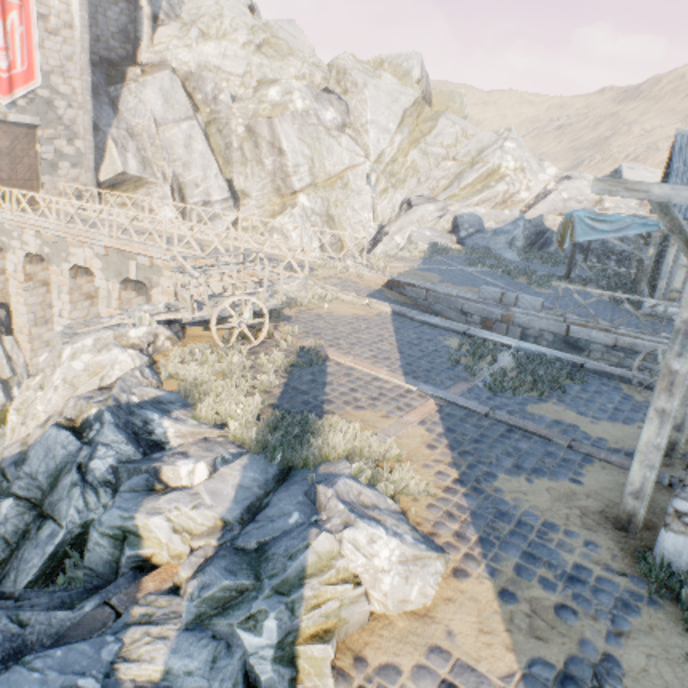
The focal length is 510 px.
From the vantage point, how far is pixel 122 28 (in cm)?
3157

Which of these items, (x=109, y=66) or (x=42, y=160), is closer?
(x=42, y=160)

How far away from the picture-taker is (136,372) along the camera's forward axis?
8.59 metres

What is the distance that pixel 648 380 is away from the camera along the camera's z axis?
1098 centimetres

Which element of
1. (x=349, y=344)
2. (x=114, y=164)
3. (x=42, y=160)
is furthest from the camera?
(x=114, y=164)

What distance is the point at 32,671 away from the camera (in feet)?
12.7

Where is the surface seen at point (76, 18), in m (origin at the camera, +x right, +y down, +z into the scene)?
(-13.59, -16.64, 26.11)

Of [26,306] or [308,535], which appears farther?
[26,306]

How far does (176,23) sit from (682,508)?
3978 centimetres

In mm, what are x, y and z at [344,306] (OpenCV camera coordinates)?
(59, -1116, 14833)

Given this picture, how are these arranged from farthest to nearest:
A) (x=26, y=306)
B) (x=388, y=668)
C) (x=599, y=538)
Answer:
(x=26, y=306) → (x=599, y=538) → (x=388, y=668)

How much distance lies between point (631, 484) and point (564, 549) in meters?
1.16

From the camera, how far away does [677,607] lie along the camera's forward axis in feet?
16.8

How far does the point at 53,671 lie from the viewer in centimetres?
393

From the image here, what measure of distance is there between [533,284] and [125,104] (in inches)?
1048

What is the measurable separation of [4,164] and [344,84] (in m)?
22.8

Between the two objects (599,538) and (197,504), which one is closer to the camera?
(197,504)

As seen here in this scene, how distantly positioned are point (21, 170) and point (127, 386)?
940 inches

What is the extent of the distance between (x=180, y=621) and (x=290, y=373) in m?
5.85

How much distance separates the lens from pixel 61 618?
453cm

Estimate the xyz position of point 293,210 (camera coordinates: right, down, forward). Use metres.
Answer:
(-3.29, -8.98, 34.04)

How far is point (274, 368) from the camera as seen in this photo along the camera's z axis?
9.83 metres

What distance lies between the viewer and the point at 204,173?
110ft
